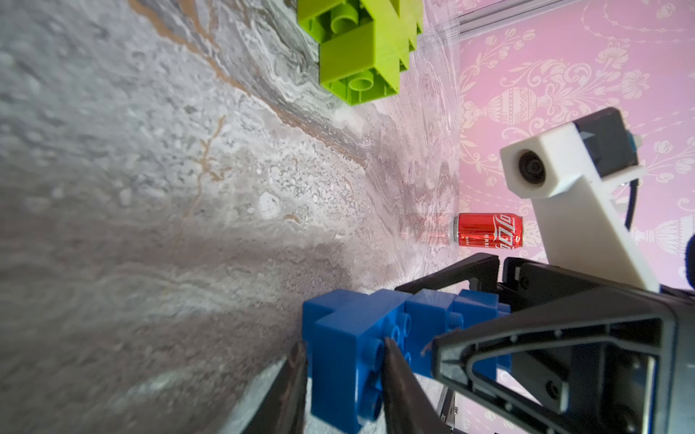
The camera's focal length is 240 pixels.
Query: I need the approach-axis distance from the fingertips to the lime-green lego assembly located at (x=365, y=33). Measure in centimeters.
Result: The lime-green lego assembly located at (x=365, y=33) is 7.0 cm ahead.
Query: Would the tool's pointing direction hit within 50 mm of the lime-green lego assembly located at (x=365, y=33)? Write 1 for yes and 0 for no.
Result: 0
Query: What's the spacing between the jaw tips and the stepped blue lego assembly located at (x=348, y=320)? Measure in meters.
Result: Roughly 0.012 m.
